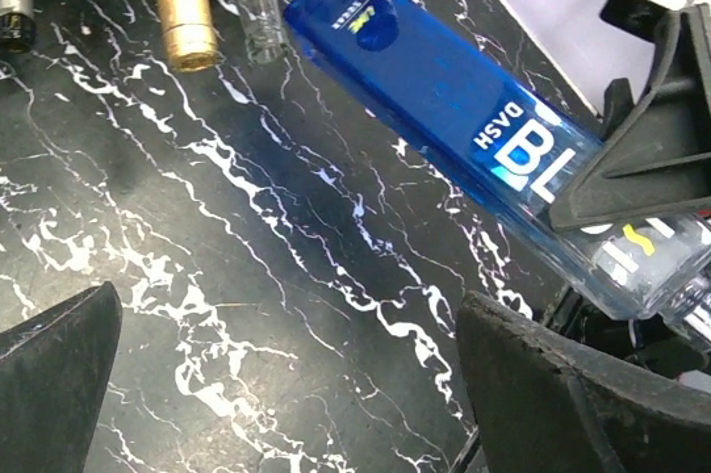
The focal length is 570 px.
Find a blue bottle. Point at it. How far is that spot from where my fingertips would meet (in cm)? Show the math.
Where the fingertips would meet: at (282, 298), depth ≈ 14.9 cm
Blue bottle: at (477, 125), depth ≈ 31.6 cm
Forward = object depth - fingertip depth = 31.6 - 14.9 = 16.7 cm
Right of the fingertips ≈ 10.6 cm
Down from the fingertips ≈ -7.6 cm
Distance = √(forward² + right² + down²) = √(16.7² + 10.6² + (-7.6)²) = 21.2 cm
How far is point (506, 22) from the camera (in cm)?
62.9
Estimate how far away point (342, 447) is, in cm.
42.0
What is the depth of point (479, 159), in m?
0.312
